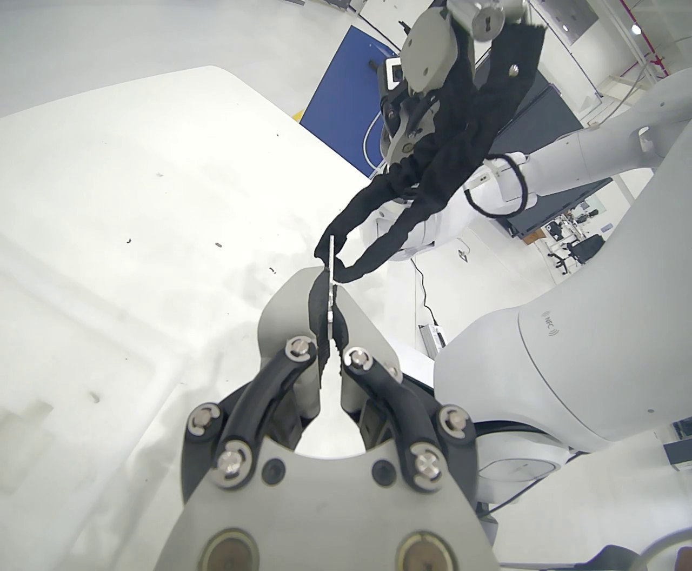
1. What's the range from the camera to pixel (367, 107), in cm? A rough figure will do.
103 cm.
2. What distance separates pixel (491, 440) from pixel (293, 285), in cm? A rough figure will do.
44 cm.
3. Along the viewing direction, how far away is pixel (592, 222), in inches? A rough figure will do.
185 in.
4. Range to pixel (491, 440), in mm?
381 mm.
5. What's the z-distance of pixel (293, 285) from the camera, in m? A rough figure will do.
0.11 m.
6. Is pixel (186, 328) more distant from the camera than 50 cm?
No.
